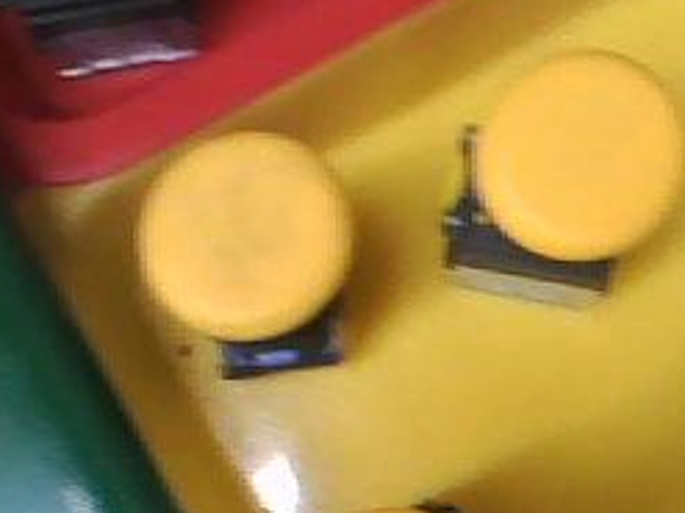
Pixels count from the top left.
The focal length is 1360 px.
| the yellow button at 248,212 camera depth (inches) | 9.6 |
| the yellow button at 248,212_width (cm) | 3.8 |
